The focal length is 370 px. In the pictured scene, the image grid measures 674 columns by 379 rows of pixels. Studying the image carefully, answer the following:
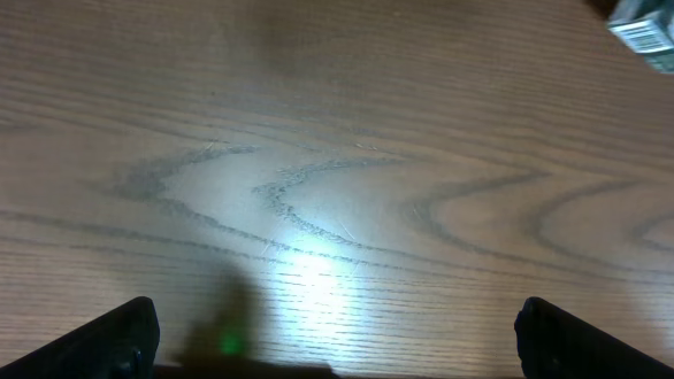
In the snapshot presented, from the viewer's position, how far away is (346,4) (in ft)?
0.79

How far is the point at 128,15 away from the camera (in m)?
0.23

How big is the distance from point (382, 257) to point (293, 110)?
133 mm

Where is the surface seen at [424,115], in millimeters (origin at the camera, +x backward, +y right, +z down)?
(-269, 63, -53)

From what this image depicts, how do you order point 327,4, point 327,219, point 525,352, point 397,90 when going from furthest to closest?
1. point 327,219
2. point 397,90
3. point 327,4
4. point 525,352

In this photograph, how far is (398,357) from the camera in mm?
328

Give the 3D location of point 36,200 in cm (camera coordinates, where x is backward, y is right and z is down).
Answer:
(-25.5, -20.9, 0.8)

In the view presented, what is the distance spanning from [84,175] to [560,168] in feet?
1.15

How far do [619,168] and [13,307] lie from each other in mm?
482

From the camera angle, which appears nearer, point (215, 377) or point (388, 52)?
point (388, 52)

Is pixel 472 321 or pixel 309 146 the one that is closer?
pixel 309 146

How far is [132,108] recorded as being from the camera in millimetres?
245

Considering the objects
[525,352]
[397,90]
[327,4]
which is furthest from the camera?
[397,90]

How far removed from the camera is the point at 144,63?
23.8cm

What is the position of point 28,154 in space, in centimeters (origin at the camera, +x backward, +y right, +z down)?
(-24.6, -20.8, -2.4)

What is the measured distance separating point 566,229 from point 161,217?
0.32m

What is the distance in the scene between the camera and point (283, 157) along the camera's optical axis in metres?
0.27

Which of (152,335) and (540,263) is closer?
(152,335)

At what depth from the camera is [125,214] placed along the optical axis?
0.27 metres

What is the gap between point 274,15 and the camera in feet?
0.78

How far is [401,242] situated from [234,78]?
0.17 meters

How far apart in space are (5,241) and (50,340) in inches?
3.38

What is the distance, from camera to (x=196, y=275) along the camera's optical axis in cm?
28.4
